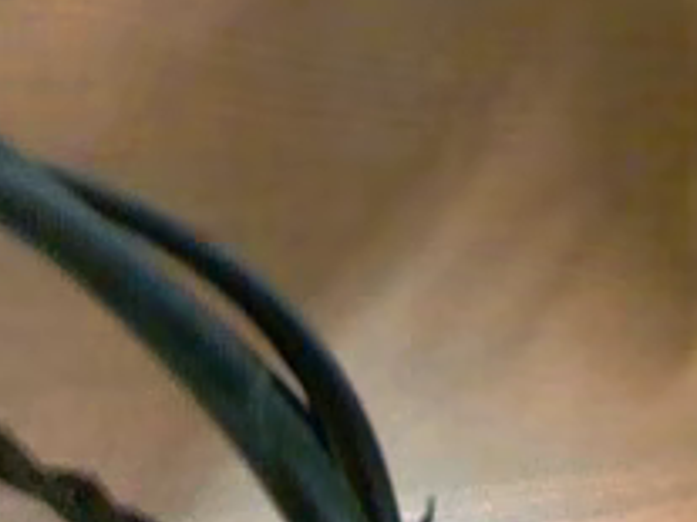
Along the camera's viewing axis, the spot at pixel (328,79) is 40.3 cm out.
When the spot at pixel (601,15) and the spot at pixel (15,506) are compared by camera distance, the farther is the spot at pixel (601,15).
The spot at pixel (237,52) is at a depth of 38.2 cm.
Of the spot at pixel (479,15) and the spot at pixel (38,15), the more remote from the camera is the spot at pixel (479,15).
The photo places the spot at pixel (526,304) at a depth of 46.4 cm.
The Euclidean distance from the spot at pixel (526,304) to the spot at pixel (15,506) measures 22.1 cm.
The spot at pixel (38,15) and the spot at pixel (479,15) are 18.1 cm apart.
